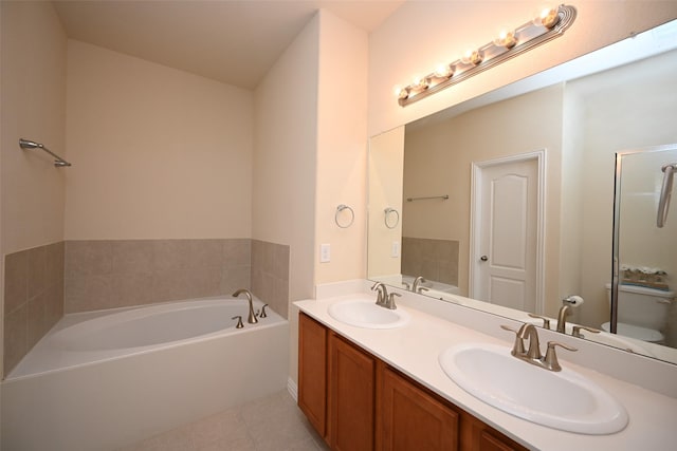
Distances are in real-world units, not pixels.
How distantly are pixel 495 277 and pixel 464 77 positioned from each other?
3.45 feet

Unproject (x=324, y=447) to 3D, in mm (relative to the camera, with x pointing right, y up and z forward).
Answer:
(-85, -1324, 1574)

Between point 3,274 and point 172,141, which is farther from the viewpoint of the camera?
point 172,141

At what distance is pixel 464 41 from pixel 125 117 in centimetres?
275

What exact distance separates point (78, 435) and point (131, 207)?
5.54ft

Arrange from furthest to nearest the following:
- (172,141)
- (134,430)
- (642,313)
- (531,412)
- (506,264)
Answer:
(172,141) → (134,430) → (506,264) → (642,313) → (531,412)

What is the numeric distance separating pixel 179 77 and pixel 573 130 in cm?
313

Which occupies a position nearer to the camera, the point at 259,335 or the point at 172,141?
the point at 259,335

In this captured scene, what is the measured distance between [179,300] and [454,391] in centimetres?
265

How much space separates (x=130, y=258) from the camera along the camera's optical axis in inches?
94.6

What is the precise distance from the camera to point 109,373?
1.54 meters

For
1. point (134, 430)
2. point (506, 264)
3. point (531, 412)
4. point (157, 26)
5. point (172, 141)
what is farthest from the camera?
point (172, 141)

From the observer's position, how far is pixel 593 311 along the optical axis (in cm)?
100

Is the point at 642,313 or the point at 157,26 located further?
the point at 157,26

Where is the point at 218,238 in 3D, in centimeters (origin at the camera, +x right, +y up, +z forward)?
(-128, -14, 282)

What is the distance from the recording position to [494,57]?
4.19ft

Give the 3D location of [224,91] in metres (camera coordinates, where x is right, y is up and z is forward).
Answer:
(-1.21, 1.43, 2.82)

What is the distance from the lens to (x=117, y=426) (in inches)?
60.8

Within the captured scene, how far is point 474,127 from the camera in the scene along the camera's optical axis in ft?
4.58

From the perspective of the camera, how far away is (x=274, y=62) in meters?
2.43

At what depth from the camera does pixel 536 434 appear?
2.11 feet

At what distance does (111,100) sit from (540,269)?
11.0ft

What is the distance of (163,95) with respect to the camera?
2.52 metres
